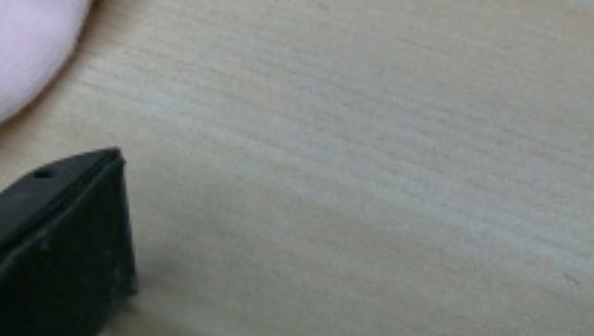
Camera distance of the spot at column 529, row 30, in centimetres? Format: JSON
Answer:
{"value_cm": 12.6}
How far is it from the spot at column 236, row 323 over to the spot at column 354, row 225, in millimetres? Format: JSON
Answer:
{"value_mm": 27}
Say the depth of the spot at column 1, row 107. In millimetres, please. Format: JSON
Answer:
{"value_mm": 129}
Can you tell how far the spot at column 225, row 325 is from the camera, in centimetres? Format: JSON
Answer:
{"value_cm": 11.2}
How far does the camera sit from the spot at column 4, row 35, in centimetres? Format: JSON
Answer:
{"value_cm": 13.5}
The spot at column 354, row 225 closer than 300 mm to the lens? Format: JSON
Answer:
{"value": true}
